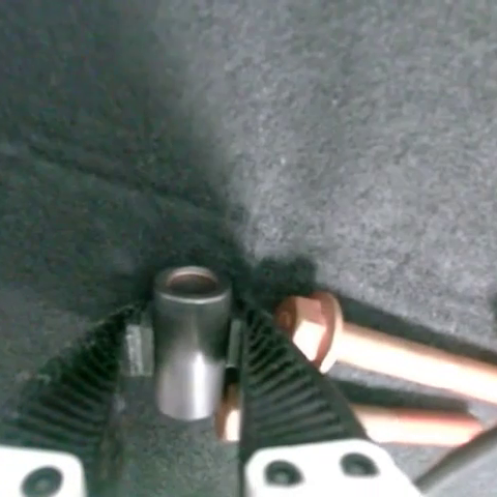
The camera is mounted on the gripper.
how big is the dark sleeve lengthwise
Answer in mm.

about 42 millimetres

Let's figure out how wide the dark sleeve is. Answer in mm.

about 20 millimetres

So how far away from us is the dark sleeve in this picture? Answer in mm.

about 119 millimetres

